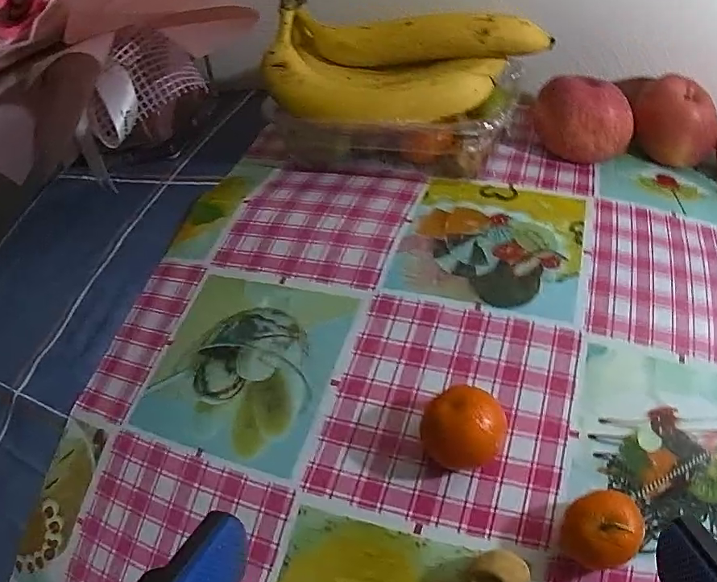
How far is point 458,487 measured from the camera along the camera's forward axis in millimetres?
217

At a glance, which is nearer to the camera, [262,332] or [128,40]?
[262,332]

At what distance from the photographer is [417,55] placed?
34.8 cm

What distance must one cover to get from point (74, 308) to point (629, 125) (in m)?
0.451

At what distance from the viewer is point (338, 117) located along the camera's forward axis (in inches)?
13.43

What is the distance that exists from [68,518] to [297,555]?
150 millimetres

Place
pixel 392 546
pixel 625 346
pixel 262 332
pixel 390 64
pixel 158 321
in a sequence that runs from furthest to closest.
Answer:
pixel 390 64 > pixel 158 321 > pixel 262 332 > pixel 625 346 > pixel 392 546

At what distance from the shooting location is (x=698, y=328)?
245 mm

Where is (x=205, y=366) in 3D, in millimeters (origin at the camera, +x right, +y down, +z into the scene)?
(-93, 43, 287)

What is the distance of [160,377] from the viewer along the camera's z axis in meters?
0.287

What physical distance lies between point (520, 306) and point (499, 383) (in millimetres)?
52

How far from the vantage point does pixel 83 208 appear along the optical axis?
433mm

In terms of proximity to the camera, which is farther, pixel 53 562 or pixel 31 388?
pixel 31 388

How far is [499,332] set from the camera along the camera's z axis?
0.876 ft

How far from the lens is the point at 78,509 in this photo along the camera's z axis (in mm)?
240

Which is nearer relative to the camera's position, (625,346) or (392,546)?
(392,546)

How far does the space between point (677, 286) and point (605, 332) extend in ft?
0.219

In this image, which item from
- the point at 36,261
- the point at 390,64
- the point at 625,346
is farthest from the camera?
the point at 36,261

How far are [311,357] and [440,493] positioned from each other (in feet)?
0.347

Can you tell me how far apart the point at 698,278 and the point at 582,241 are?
0.271 feet

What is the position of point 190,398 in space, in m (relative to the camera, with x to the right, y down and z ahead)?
(-0.100, 0.059, 0.274)

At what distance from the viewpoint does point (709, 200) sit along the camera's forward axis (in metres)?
0.318

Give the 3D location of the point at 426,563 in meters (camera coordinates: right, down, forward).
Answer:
(0.028, 0.122, 0.197)
